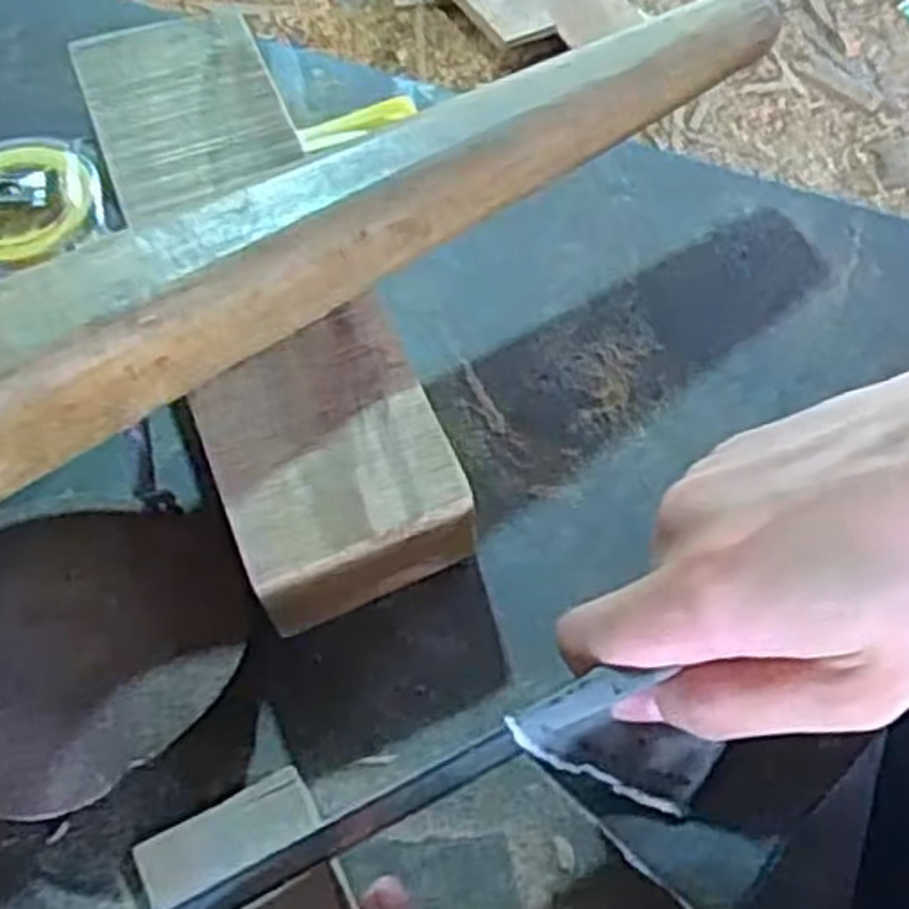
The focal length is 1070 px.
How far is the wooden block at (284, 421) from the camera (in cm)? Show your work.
Edge pixels: (172, 18), (382, 597)
Physical size ≈ 21.1 cm
Size in pixels = √((382 − 172)² + (597 − 18)²) = 616 px
Depth = focal length × physical size ÷ size in pixels = 1070 × 21.1 ÷ 616 = 36.7 cm
